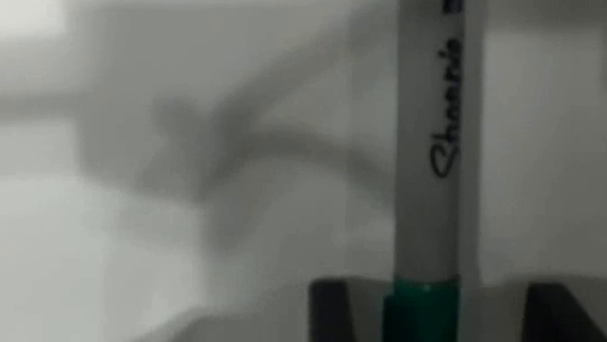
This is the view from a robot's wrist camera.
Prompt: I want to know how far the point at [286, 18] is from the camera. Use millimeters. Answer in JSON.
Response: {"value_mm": 148}

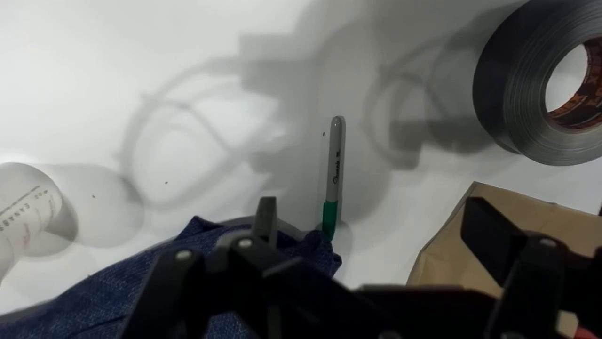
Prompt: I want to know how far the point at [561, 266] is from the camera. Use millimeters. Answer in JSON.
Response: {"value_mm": 98}

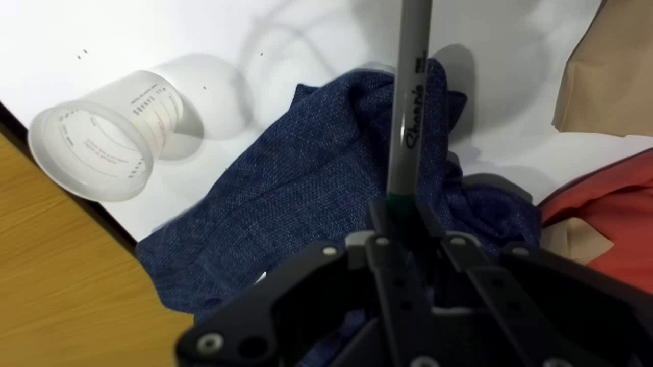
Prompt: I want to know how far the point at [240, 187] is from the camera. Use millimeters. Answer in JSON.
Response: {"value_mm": 390}

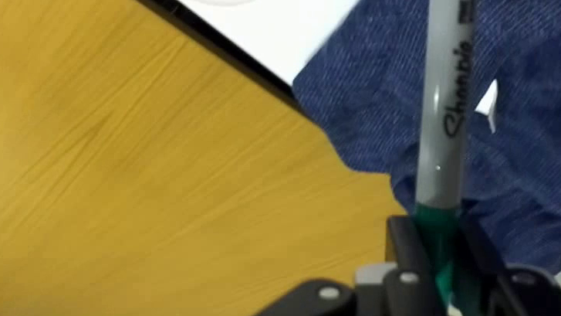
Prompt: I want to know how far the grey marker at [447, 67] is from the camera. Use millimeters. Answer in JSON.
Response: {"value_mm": 144}

